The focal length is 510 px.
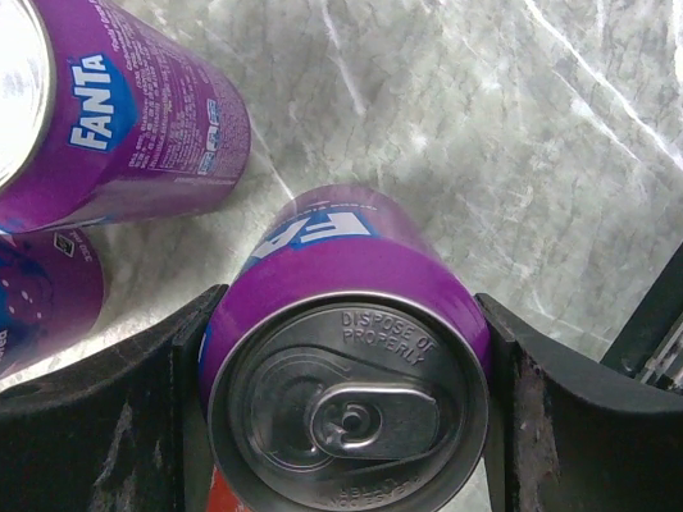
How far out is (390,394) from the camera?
0.096m

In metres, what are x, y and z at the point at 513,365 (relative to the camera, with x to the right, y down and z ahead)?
(0.036, 0.023, 0.103)

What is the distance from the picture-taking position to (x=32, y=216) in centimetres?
11.8

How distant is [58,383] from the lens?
3.34 inches

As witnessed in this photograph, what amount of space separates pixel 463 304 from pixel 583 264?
0.383 ft

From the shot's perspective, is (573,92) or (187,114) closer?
(187,114)

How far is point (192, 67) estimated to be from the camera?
15.9cm

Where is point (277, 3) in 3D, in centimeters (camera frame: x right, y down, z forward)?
(-2.6, -10.3, 20.4)

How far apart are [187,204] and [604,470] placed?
0.156 metres

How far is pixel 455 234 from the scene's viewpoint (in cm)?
20.5

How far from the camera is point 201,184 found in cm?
17.7

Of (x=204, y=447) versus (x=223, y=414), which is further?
(x=204, y=447)

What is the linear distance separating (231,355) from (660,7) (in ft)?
0.671

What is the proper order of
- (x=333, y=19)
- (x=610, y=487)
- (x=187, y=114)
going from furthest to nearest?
(x=333, y=19)
(x=187, y=114)
(x=610, y=487)

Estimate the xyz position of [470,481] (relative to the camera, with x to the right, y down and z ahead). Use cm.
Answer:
(5.6, 9.8, 21.8)

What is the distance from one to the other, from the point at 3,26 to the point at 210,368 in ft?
0.262

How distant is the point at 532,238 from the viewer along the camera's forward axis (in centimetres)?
20.1

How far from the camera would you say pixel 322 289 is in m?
0.098

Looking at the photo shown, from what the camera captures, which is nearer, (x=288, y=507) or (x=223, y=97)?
(x=288, y=507)

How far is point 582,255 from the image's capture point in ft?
0.654

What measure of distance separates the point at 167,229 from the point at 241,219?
0.033m

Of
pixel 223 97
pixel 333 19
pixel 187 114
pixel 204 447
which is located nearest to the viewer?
pixel 204 447

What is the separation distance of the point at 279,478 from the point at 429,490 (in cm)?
3.1
